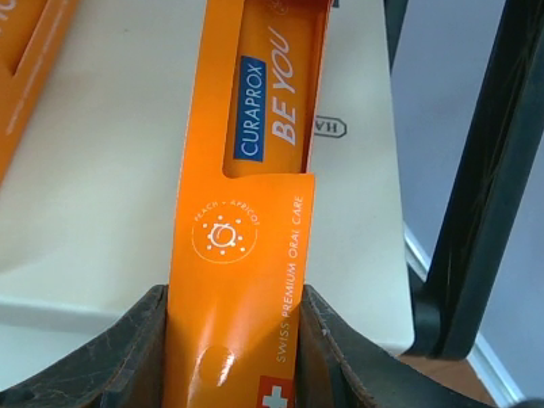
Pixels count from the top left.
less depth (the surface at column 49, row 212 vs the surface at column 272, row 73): The surface at column 272, row 73
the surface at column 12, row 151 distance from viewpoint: 17.4 centimeters
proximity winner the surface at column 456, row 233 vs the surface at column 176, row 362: The surface at column 176, row 362
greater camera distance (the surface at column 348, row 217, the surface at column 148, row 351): The surface at column 348, row 217
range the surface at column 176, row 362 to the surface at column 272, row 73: 8.0 centimeters
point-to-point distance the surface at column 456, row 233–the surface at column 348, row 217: 3.8 centimeters
